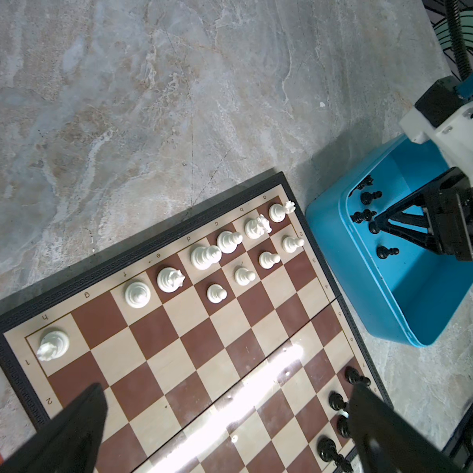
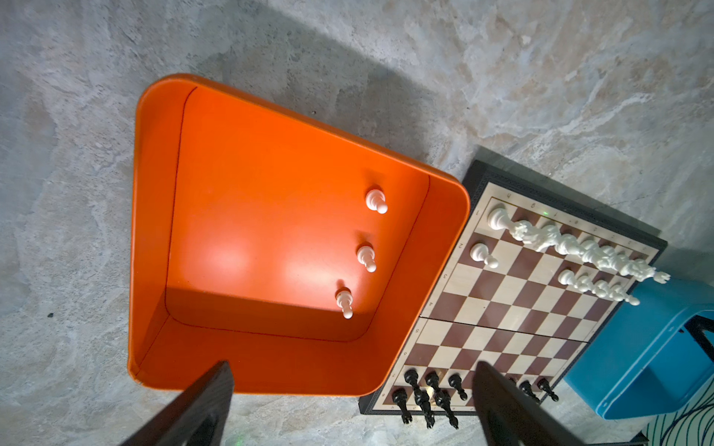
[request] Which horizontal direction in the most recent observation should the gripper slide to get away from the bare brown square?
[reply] left
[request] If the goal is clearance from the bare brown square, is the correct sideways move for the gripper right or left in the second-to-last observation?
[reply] right
